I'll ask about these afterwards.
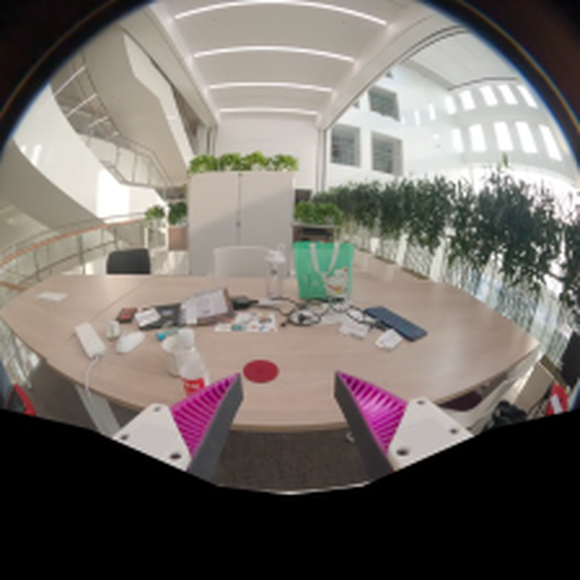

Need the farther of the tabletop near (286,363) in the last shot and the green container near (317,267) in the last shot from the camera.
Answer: the green container
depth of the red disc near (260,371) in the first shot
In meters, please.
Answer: 0.524 m
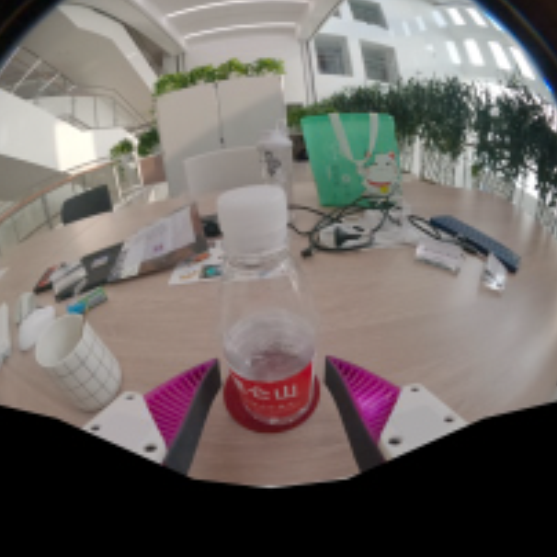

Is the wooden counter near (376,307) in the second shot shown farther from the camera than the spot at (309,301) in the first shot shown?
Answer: nope
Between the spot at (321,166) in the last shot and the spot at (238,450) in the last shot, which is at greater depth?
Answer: the spot at (321,166) in the last shot
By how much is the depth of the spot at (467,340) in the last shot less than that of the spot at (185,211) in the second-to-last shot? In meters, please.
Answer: 2.909 m
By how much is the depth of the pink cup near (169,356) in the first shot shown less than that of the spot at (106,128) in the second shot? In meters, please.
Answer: 2.975 m
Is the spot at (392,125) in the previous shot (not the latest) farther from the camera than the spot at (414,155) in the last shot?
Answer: yep
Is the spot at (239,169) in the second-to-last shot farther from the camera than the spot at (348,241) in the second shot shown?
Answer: yep
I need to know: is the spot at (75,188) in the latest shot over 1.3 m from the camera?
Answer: yep
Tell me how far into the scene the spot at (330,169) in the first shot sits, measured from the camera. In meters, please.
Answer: 5.689 m
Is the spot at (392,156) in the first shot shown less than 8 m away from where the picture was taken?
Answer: yep
